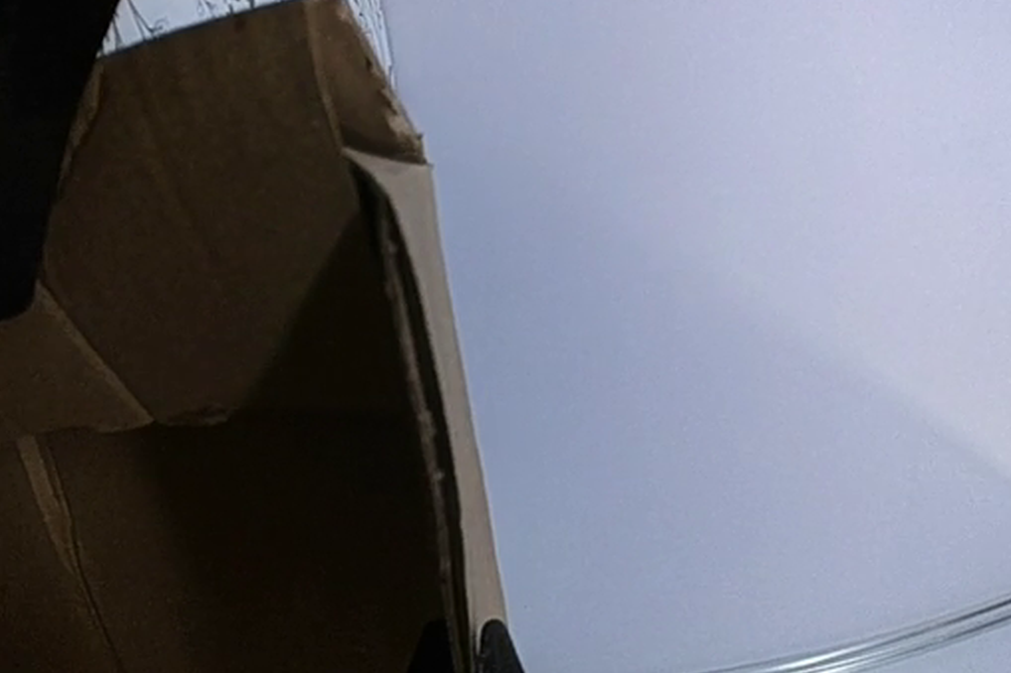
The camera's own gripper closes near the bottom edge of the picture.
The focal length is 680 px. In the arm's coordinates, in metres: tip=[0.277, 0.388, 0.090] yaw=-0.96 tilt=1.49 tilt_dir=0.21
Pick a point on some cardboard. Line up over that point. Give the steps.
Cardboard: at (149, 527)
Where the gripper would land: (64, 636)
Gap right in the image ~ -0.001 m
Gap up in the image ~ 0.024 m
Image right, in the arm's axes = (cos(yaw), sin(yaw)) = (cos(-0.96), sin(-0.96)) = (0.574, -0.819)
Image up, in the arm's axes = (-sin(yaw), cos(yaw)) = (0.819, 0.574)
Move = gap right * image right + gap up * image up = -0.001 * (0.574, -0.819) + 0.024 * (0.819, 0.574) = (0.019, 0.015) m
Target = tip + move = (0.277, 0.388) + (0.019, 0.015) = (0.296, 0.403) m
Length of the move = sqrt(0.019**2 + 0.015**2) = 0.024 m
Already lined up (within 0.02 m)? 0.024 >= 0.02, so no
